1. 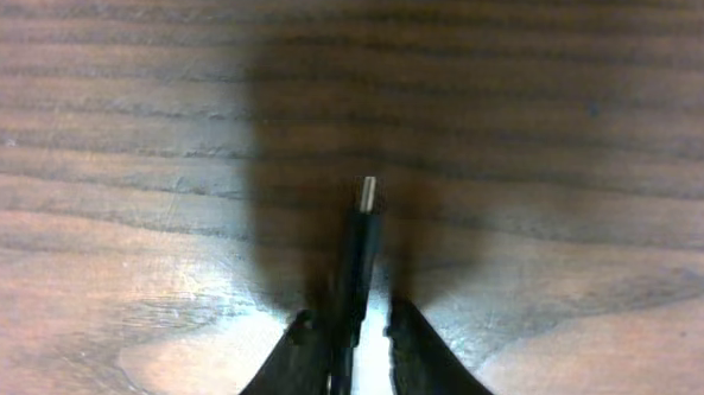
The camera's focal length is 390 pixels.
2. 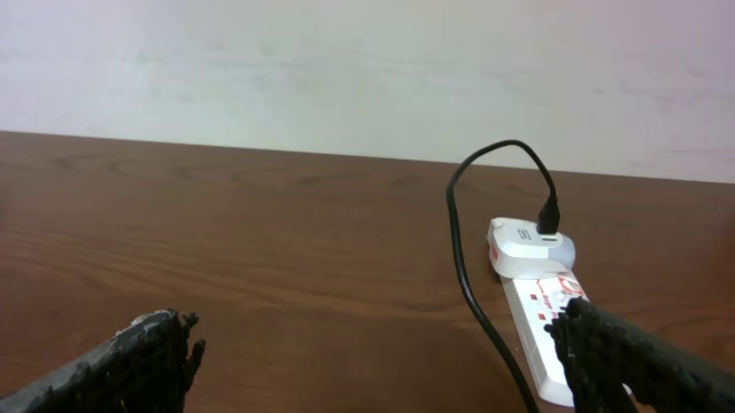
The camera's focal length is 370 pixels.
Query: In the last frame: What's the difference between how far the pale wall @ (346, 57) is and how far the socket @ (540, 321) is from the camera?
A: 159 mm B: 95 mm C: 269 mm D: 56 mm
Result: C
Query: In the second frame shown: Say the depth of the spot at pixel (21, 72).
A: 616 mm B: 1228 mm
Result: A
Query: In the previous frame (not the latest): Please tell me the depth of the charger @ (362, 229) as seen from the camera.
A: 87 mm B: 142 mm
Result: A
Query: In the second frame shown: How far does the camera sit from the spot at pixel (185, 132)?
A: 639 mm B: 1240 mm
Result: A
